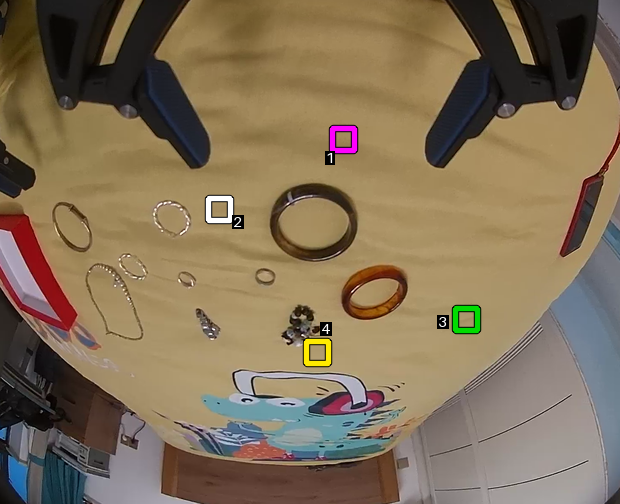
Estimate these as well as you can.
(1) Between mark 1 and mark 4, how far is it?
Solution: That's roughly 11.6 in.
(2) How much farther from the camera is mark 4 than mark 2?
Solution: That's about 5.9 in.
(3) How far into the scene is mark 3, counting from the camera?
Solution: 14.0 in.
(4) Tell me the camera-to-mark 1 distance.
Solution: 7.0 in.
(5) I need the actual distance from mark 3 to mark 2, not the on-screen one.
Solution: approx 15.4 in
